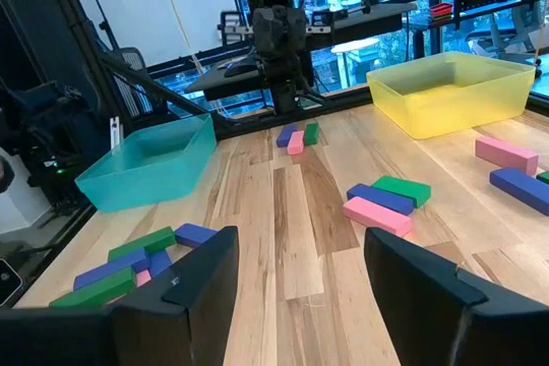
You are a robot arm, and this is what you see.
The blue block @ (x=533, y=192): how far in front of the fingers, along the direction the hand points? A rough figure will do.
Around 20 centimeters
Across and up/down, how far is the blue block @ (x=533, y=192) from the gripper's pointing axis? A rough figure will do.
Right by 23 centimeters, then down by 6 centimeters
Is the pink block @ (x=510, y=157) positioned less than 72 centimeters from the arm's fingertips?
Yep
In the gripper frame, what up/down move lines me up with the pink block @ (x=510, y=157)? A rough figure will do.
Down by 5 centimeters
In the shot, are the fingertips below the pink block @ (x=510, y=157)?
Yep
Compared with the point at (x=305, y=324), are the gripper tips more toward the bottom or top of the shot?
Top
